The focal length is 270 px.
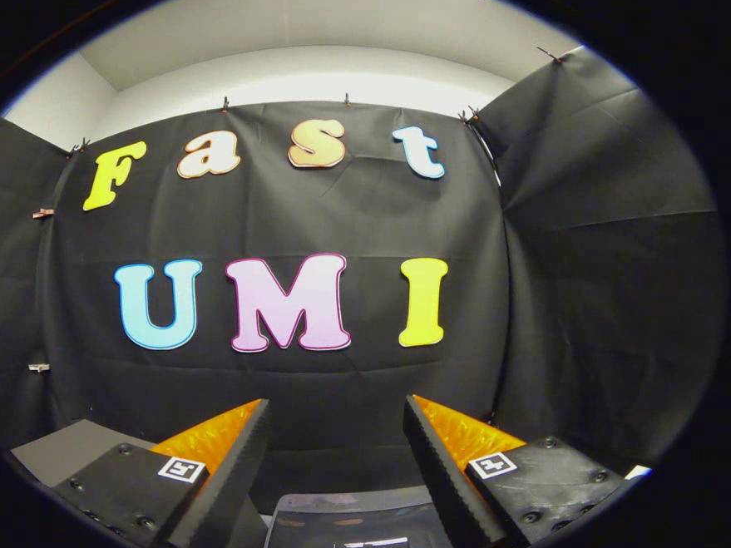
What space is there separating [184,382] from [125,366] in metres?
0.239

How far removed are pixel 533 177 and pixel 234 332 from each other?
110.4 centimetres

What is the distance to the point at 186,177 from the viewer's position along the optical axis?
0.702 metres

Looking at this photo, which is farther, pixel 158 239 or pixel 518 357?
pixel 518 357

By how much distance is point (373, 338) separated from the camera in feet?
2.547

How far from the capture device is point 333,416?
2.372ft

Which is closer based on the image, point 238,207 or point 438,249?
point 238,207

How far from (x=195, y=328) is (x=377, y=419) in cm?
65.3

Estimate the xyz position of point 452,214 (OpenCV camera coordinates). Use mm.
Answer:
(299, -233, 880)

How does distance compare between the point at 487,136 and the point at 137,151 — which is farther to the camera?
the point at 487,136

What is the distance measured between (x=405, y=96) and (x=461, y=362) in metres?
1.222

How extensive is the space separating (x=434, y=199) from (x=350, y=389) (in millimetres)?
751

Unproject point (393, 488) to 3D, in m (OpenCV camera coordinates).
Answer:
(0.143, 0.937, 0.726)

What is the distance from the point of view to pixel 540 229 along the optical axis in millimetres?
744

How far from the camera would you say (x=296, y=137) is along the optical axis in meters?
0.802

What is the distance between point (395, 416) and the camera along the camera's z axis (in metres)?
0.762

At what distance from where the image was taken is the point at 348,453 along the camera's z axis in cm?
71.4

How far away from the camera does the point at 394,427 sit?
0.756m

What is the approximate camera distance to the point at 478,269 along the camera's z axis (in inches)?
34.11

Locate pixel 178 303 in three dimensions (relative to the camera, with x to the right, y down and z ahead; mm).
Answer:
(-545, 92, 659)

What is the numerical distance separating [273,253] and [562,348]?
0.934 metres
